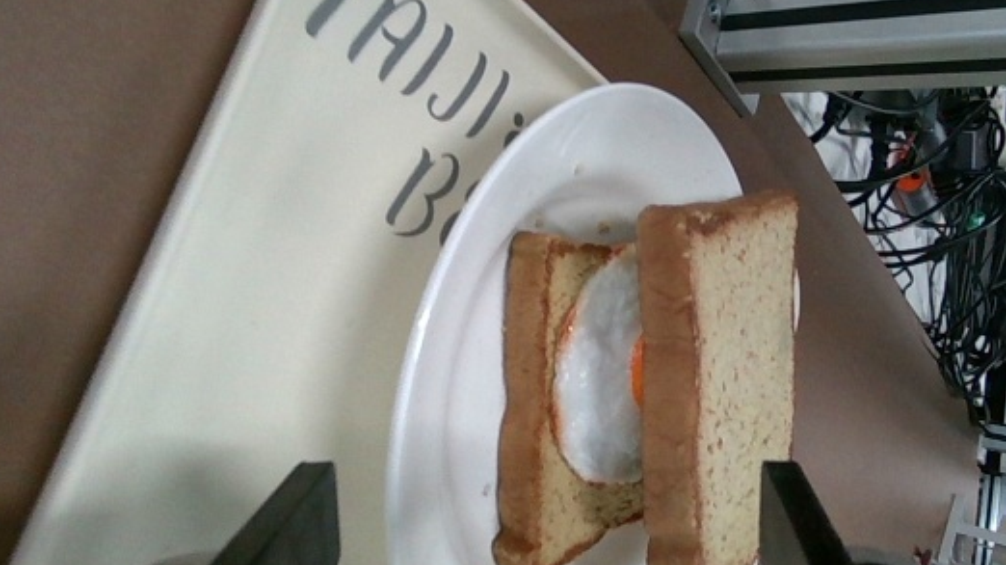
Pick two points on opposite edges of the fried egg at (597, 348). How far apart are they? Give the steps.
Actual span ~ 7.5 cm
Edge pixels: (597, 272), (597, 481)
Apparent span = 481 - 272 = 209 px
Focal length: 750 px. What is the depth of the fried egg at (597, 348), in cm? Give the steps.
Distance = focal length * actual span / apparent span = 750 * 7.5 / 209 = 26.9 cm
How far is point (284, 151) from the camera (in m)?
0.188
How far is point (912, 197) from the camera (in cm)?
72.3
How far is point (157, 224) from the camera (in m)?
0.165
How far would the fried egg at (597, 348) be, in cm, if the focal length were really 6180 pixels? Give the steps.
Distance = focal length * actual span / apparent span = 6180 * 7.5 / 209 = 221.8 cm
